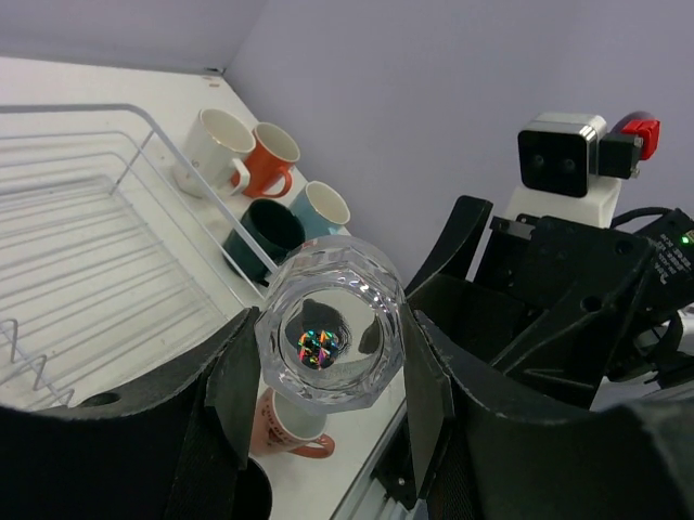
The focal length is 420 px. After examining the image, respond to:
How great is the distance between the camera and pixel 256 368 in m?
0.127

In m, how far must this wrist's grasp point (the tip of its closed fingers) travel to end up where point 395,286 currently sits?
0.030

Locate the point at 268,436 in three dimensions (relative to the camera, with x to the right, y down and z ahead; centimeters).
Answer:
(-8.5, 17.2, 42.0)

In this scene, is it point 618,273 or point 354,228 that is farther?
point 354,228

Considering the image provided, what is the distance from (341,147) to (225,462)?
82.2 centimetres

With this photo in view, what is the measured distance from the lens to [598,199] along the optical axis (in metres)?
0.236

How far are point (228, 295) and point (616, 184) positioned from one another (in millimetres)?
457

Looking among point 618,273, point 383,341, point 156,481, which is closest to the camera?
point 156,481

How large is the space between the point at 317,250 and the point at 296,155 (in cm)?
56.2

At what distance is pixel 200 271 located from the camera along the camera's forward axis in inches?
21.65

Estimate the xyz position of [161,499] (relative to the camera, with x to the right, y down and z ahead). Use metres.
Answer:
(-0.032, 0.039, 0.069)

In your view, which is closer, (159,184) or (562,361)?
(562,361)

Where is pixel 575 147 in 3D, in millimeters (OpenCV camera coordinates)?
(120, -63, 227)

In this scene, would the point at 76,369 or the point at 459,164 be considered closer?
the point at 76,369

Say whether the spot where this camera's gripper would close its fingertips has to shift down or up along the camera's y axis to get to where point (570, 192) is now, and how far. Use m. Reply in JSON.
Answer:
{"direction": "up", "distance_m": 0.065}

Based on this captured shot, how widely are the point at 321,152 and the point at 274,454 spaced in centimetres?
61.5

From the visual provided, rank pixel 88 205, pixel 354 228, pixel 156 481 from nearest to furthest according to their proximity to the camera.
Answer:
pixel 156 481 < pixel 88 205 < pixel 354 228

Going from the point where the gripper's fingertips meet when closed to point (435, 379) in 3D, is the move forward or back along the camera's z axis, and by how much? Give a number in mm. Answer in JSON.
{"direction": "back", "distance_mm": 64}

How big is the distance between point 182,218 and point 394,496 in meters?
0.466

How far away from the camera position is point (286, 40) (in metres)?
0.854

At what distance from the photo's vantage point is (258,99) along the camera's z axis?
92.3 cm

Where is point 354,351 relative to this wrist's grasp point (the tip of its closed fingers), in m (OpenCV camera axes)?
(0.008, 0.006, -0.002)

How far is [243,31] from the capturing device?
0.875m

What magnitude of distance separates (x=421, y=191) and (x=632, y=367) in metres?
0.548

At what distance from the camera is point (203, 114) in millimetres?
567

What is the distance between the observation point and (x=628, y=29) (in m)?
0.608

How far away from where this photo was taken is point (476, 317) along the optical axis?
0.257m
